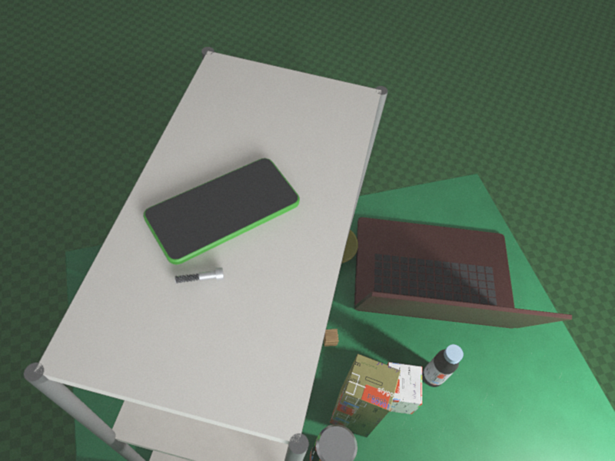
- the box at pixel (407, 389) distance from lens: 93 cm
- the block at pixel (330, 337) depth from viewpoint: 102 cm
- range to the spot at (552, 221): 225 cm
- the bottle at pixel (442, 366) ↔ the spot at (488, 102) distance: 204 cm
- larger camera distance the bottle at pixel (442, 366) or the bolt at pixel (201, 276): The bottle
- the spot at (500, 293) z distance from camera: 112 cm
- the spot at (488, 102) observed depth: 263 cm
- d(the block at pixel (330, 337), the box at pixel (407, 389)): 18 cm
